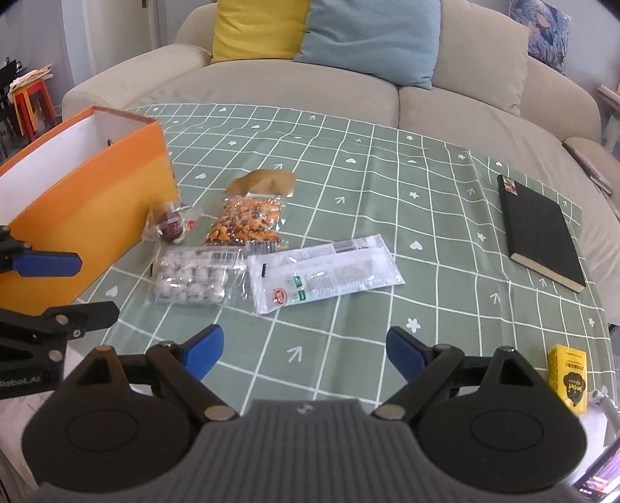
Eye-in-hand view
the depth at the point at (x=206, y=226)? Roughly is fine. Spell it out.
Thirty centimetres.
Tell me how far into the scene the point at (x=235, y=74) sits, measured from the camera. Roughly is fine. Spell it out.
Sixty-nine centimetres.
Quick one: the counter at (x=388, y=185) or the white wrapper at (x=321, y=273), which is farther out from the camera?
The counter.
